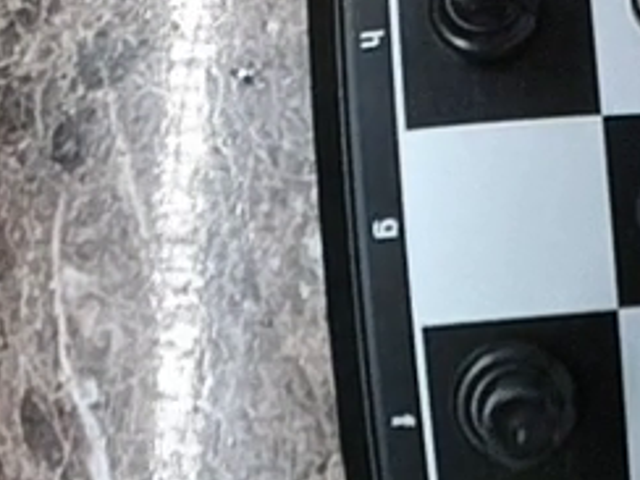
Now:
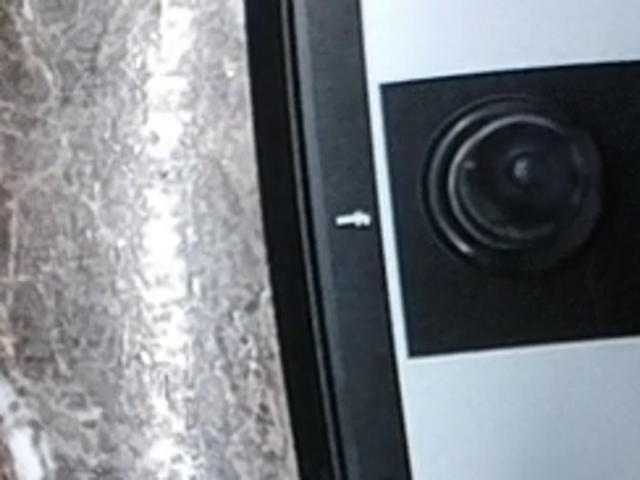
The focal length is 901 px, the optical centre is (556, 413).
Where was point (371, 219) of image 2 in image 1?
[416, 420]
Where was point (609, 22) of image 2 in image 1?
[583, 282]
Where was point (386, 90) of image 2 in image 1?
[427, 331]
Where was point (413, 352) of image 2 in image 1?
out of view
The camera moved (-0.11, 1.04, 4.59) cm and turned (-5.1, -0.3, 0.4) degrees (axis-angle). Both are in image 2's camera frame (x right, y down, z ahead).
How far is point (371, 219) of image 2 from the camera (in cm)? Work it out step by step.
In image 1: (416, 420)
Lens distortion: small
Corrected for the turn = (416, 420) rotated by (5.1, 0.3, -0.4) degrees = (420, 341)
Disparity in y = 341 - 219 = 122 px
Pixels from centre = 341 - 413 = -72 px
Depth = (focal length * move down - pixels from centre * move ahead) / disparity = (901 * 1.04 - (-72) * 4.59) / 122 = (937.04 - (-330.48)) / 122 = 1267.52 / 122 = 10.4 cm
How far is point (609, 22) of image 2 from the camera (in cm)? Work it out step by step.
In image 1: (583, 282)
Lens distortion: too large to triangulate
Depth: about 9.4 cm
